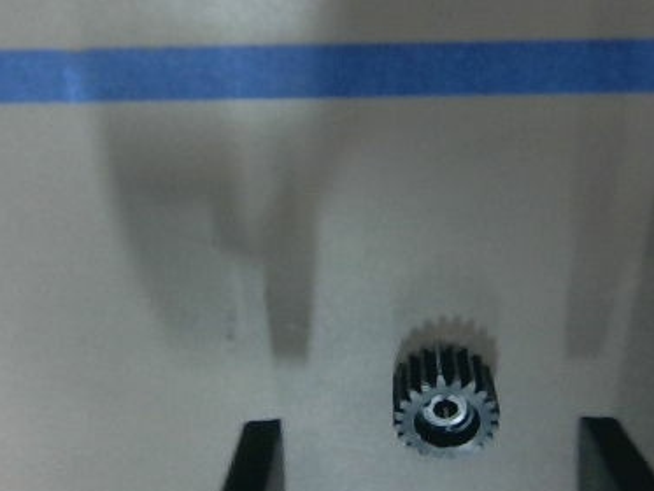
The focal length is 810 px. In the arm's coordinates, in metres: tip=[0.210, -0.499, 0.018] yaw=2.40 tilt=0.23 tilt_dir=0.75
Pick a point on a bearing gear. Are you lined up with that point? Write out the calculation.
Bearing gear: pixel (444, 398)
Going straight down, the gripper lands at: (427, 436)
Error right in the picture ≈ 0.004 m
Error up in the picture ≈ 0.008 m
Picture right, in the arm's axes = (cos(yaw), sin(yaw)) = (cos(2.40), sin(2.40)) = (-0.737, 0.675)
Picture up, in the arm's axes = (-sin(yaw), cos(yaw)) = (-0.675, -0.737)
Move = error right × picture right + error up × picture up = 0.004 × (-0.737, 0.675) + 0.008 × (-0.675, -0.737) = (-0.008, -0.003) m
New position = tip + move = (0.210, -0.499) + (-0.008, -0.003) = (0.202, -0.502) m
Distance to move = √((-0.008)² + (-0.003)²) = 0.009 m
Lined up (within 0.02 m)? 0.009 < 0.02, so yes
